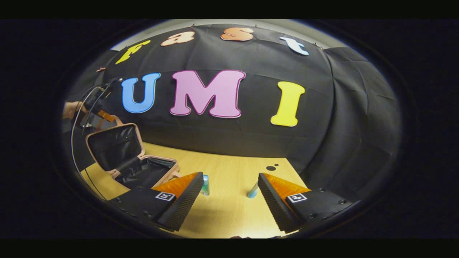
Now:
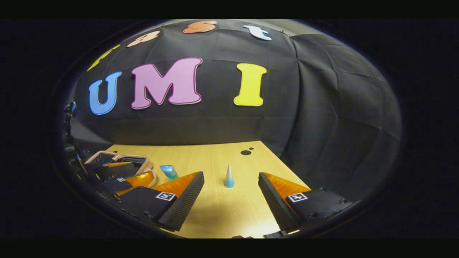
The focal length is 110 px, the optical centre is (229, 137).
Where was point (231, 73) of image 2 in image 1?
[271, 91]
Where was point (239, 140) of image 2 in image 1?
[267, 156]
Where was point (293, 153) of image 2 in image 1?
[312, 172]
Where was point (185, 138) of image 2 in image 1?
[218, 148]
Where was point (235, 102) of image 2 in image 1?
[272, 121]
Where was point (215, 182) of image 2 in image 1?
[238, 192]
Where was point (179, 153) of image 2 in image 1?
[209, 161]
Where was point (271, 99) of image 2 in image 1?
[305, 120]
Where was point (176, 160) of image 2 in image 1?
[205, 167]
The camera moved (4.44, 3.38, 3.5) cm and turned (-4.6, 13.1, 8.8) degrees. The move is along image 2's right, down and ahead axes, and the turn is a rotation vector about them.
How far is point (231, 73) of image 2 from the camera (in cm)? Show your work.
Match in image 1: (271, 91)
Lens distortion: too large to triangulate
Depth ~ 41.3 cm
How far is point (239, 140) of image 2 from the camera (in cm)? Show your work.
Match in image 1: (267, 156)
Lens distortion: small
Corrected for the turn = (267, 156) rotated by (4.6, -13.1, -8.8) degrees = (242, 142)
Shift in x = 242 - 239 = 3 px, too small to triangulate
Depth ~ 65.9 cm
